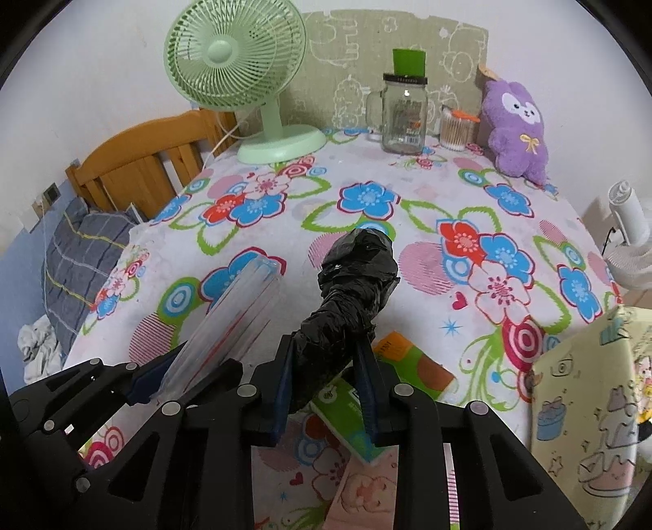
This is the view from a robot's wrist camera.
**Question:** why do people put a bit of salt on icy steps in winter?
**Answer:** salt lowers the freezing point of water, so it helps the ice melt and makes the steps less slippery.

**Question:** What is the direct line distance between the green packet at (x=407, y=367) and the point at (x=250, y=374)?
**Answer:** Approx. 11 centimeters

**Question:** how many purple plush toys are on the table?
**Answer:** there is one purple plush toy.

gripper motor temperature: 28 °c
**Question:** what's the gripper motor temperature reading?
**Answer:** the gripper motor temperature is 28 °c.

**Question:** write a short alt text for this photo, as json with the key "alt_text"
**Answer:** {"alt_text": "a black robot gripper holding a crumpled black plastic bundle over a table with a colorful floral cloth, with a green fan and a purple plush toy at the back"}

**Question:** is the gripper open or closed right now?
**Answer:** mostly closed, gripping something

